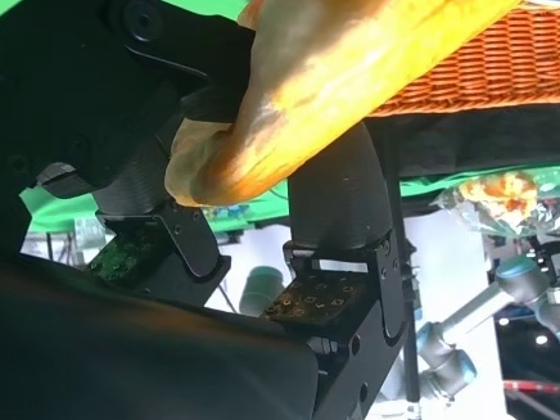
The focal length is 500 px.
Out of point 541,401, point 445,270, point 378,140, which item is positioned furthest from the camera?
point 541,401

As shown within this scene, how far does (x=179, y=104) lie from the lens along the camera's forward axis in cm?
8.1

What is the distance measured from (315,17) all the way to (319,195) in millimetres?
40

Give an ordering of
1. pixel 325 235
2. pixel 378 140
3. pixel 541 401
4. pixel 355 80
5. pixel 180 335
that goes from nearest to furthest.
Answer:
pixel 180 335, pixel 355 80, pixel 325 235, pixel 378 140, pixel 541 401

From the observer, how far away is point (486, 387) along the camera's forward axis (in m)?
1.884

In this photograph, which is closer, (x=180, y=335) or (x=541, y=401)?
(x=180, y=335)

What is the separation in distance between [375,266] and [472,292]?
199.9cm

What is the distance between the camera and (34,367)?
0.165ft

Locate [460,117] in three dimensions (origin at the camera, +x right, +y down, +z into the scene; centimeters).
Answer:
(32.2, -16.5, 86.8)

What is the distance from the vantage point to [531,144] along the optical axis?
2.829ft

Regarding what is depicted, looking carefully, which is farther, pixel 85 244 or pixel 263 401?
pixel 85 244

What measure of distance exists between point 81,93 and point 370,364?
0.238 ft

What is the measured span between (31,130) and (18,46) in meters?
0.011

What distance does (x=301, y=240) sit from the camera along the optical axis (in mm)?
111

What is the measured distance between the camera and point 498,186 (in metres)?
0.919

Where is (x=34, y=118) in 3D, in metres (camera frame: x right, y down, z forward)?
(-0.032, -0.012, 0.068)

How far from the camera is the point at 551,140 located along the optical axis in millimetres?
861

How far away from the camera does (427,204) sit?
45.16 inches

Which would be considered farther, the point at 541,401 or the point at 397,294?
the point at 541,401

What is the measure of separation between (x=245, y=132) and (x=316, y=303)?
37mm

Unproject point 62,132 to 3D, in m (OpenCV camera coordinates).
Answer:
(-0.029, -0.010, 0.069)

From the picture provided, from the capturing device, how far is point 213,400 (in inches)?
2.45

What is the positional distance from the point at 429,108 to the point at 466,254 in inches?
65.00
